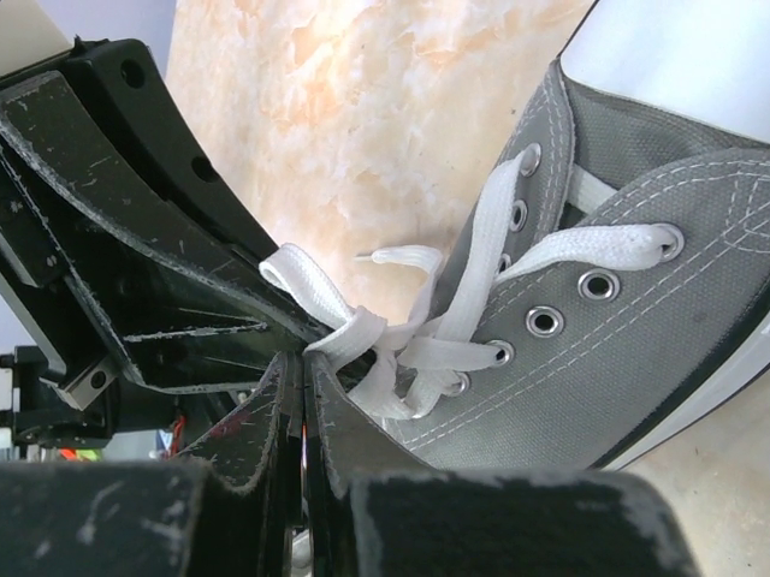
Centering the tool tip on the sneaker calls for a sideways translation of 8.0 cm to the right.
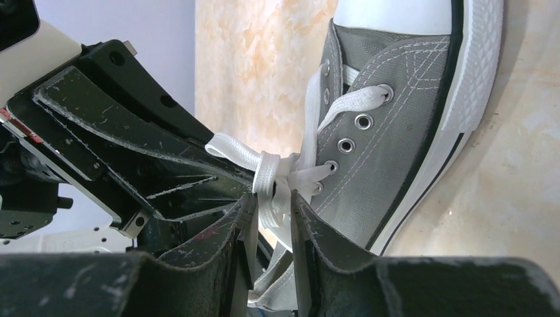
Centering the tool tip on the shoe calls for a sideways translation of 5.8 cm to the right.
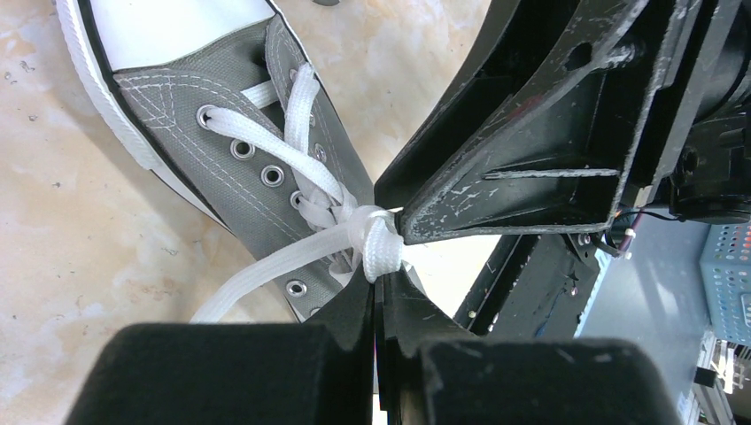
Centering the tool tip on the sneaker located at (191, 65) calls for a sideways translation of 7.0 cm to the left.
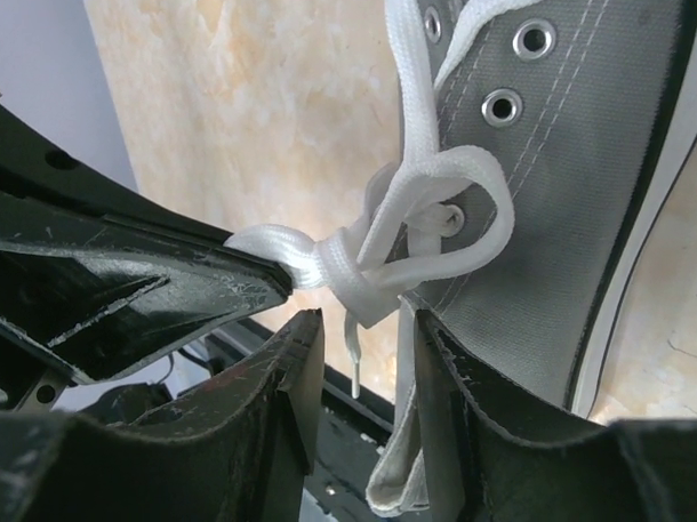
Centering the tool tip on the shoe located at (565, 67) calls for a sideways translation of 4.6 cm to the right.
